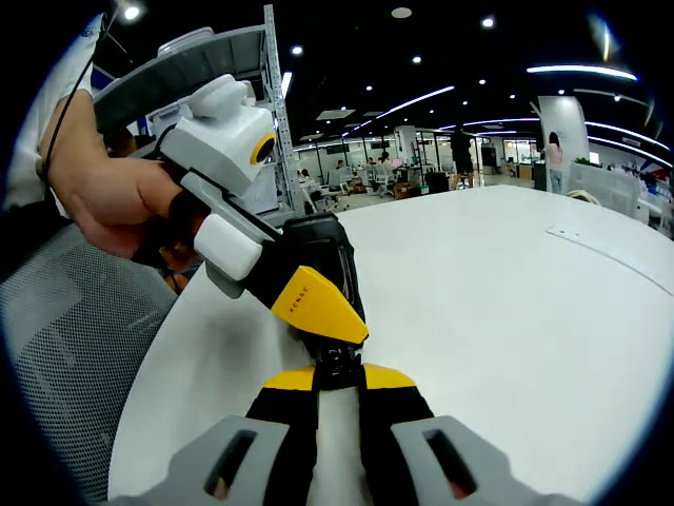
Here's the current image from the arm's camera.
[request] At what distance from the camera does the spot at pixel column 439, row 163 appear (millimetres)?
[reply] 4856 millimetres.
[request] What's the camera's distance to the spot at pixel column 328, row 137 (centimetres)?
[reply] 538.7 centimetres.
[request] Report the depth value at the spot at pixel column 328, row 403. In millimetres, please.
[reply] 106 millimetres.
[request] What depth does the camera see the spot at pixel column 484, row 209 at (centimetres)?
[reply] 42.2 centimetres.
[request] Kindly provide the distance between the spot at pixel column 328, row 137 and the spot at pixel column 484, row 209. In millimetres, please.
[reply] 5960 millimetres.
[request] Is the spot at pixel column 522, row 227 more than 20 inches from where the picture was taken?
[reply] No.
